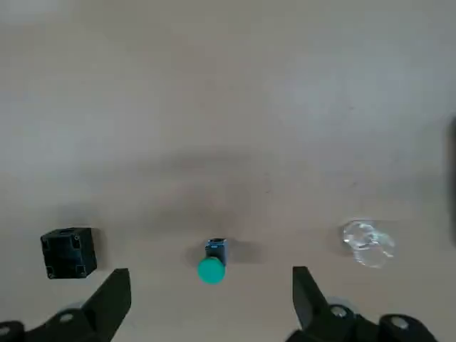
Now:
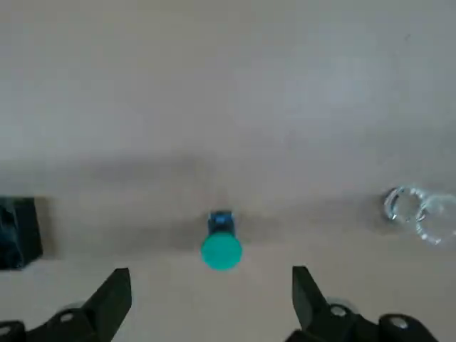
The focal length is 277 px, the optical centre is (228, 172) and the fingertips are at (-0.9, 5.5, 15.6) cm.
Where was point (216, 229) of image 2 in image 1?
[210, 254]
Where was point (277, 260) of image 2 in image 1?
[259, 279]
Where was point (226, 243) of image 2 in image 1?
[214, 266]
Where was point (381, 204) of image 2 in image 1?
[341, 233]
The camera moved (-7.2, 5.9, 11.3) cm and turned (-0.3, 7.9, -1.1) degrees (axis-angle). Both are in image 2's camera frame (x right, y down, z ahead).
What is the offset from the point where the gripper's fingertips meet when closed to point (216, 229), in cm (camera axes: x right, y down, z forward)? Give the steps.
In image 1: (210, 254)
Lens distortion: small
Corrected for the turn = (210, 254) rotated by (0.3, -7.9, 1.1) degrees = (170, 253)
Shift in x = 170 − 216 = -46 px
Pixels from centre = 170 − 228 = -58 px
Depth = (focal length × move right − pixels from centre × move ahead) / shift = (277 × (-7.2) − (-58) × 11.3) / (-46) = (-1994.4 − (-655.4)) / (-46) = -1339 / (-46) = 29.1 cm
Right of the camera = (x − centre x) × depth / focal length = (216 − 228) × 29.1 / 277 = -1.3 cm
Down from the camera = (y − centre y) × depth / focal length = (229 − 172) × 29.1 / 277 = 6.0 cm
Offset = (right, down, depth) − fingertips = (-1.3, 6.0, 29.1) − (-0.9, 5.5, 15.6) = (-0.4, 0.5, 13.5) cm
If I closed now, would that point be between the fingertips? no
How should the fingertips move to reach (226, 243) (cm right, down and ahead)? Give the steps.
In image 1: (214, 266)
Lens distortion: small
Corrected for the turn = (214, 266) rotated by (0.3, -7.9, 1.1) degrees = (173, 265)
Shift in x = 173 − 226 = -53 px
Pixels from centre = 173 − 228 = -55 px
Depth = (focal length × move right − pixels from centre × move ahead) / shift = (277 × (-7.2) − (-55) × 11.3) / (-53) = (-1994.4 − (-621.5)) / (-53) = -1372.9 / (-53) = 25.9 cm
Right of the camera = (x − centre x) × depth / focal length = (226 − 228) × 25.9 / 277 = -0.2 cm
Down from the camera = (y − centre y) × depth / focal length = (243 − 172) × 25.9 / 277 = 6.6 cm
Offset = (right, down, depth) − fingertips = (-0.2, 6.6, 25.9) − (-0.9, 5.5, 15.6) = (0.7, 1.1, 10.3) cm
If I closed now, would that point be between the fingertips? no
